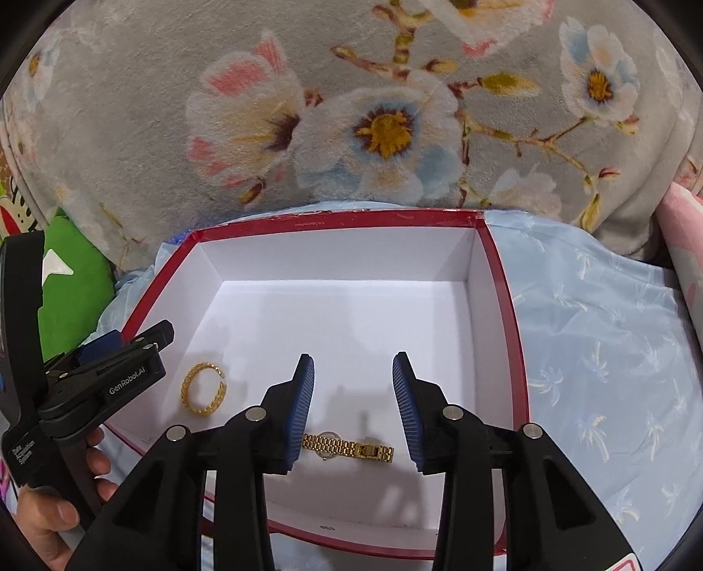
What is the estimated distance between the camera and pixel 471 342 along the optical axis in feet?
0.764

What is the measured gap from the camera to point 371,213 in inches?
9.42

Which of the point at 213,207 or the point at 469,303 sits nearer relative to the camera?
the point at 469,303

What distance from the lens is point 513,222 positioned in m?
0.327

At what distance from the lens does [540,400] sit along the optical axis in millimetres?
191

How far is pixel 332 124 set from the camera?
0.267 metres

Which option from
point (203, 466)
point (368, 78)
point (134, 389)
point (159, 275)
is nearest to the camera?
point (203, 466)

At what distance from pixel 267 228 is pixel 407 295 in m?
0.164

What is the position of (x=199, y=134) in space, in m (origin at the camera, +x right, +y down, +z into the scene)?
(-0.192, -0.202, 0.257)

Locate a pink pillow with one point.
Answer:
[685, 245]

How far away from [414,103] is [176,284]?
1.104 feet

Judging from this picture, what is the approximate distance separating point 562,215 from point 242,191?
48.1 centimetres

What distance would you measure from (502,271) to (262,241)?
235 millimetres

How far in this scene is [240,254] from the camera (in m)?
0.301

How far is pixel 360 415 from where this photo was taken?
0.692 feet

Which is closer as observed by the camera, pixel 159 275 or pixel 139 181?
pixel 159 275

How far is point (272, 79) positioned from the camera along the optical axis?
0.703 ft

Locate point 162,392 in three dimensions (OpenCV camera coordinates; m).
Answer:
(-0.215, 0.109, 0.239)

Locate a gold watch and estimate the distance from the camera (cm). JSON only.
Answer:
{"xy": [348, 446], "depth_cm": 19.0}
